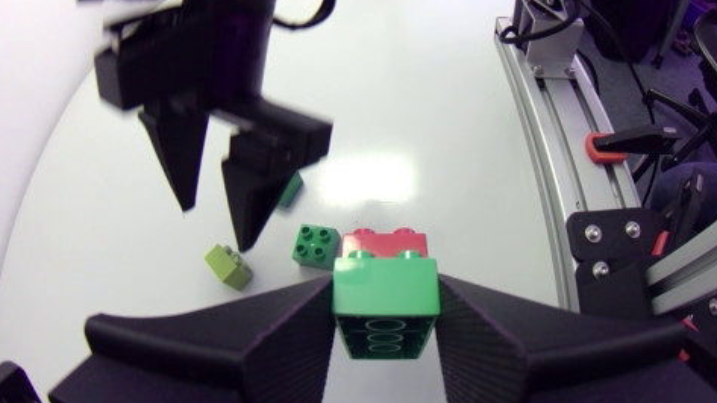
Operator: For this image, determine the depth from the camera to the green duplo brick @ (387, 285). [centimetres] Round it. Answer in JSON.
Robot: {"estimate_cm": 10}
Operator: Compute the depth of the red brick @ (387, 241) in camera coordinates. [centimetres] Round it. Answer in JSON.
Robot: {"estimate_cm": 13}
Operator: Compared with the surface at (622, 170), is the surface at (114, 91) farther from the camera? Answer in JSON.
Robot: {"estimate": false}
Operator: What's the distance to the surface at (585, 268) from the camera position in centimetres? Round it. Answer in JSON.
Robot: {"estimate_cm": 20}
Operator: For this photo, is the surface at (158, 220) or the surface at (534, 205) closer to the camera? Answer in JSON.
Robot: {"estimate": "surface at (534, 205)"}
